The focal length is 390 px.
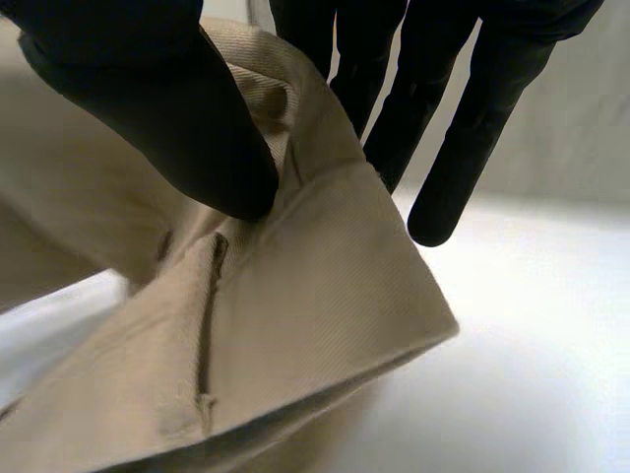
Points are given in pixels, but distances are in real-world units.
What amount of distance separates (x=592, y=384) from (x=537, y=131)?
0.444 metres

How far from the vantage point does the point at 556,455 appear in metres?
0.216

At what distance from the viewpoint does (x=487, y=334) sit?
31.8 cm

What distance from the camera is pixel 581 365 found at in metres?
0.279

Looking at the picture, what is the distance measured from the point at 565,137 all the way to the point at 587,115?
3.8 centimetres

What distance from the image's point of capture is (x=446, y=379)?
273 millimetres

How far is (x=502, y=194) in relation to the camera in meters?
0.648

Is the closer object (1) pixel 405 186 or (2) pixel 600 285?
(2) pixel 600 285

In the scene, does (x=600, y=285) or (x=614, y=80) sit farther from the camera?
(x=614, y=80)

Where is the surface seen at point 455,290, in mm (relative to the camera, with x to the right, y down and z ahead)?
(144, 57, 388)

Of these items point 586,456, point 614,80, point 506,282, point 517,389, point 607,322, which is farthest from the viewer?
point 614,80

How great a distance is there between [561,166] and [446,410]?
1.607 feet

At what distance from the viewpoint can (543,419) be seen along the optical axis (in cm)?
23.7

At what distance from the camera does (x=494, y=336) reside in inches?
12.39

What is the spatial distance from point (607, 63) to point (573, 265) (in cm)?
29.4

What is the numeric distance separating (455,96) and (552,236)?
0.281 metres

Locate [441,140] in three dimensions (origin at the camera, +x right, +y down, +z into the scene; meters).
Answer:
(0.230, -0.164, 0.684)

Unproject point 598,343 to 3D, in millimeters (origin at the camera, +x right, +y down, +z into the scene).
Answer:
(225, 86, 300)

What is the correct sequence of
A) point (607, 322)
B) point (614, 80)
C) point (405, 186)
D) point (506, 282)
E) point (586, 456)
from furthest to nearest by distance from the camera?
point (405, 186) → point (614, 80) → point (506, 282) → point (607, 322) → point (586, 456)

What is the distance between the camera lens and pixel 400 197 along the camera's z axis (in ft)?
2.455

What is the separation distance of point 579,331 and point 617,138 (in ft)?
1.190

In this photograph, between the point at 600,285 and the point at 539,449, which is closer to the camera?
the point at 539,449

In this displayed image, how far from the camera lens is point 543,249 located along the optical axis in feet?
1.553
